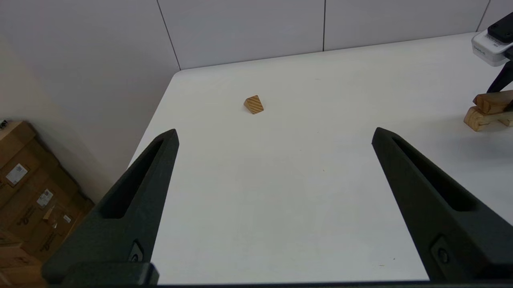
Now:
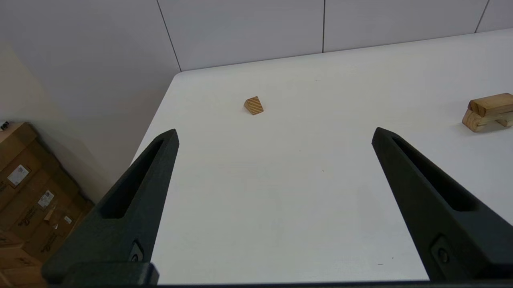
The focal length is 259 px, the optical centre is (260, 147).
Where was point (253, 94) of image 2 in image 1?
[253, 93]
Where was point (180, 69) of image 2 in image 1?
[179, 68]
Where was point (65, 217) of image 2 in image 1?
[64, 216]
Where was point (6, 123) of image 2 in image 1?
[4, 122]
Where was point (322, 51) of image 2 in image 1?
[322, 49]
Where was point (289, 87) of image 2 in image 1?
[289, 86]
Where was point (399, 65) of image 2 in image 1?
[400, 64]
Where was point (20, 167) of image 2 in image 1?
[18, 166]
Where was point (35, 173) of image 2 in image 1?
[34, 171]
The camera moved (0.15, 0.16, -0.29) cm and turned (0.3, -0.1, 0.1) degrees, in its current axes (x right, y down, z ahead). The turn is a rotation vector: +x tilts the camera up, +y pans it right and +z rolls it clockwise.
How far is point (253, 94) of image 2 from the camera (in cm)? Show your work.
In image 1: (253, 93)
Lens distortion: small
Corrected for the turn = (253, 93) rotated by (-0.3, 0.1, -0.1) degrees = (253, 94)
Shift in x = 253 - 253 = 0 px, too small to triangulate
Depth ≈ 57.6 cm
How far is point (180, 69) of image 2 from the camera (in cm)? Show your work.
In image 1: (179, 68)
Lens distortion: small
Corrected for the turn = (179, 68) rotated by (-0.3, 0.1, -0.1) degrees = (179, 70)
Shift in x = 179 - 180 = -1 px, too small to triangulate
Depth ≈ 71.5 cm
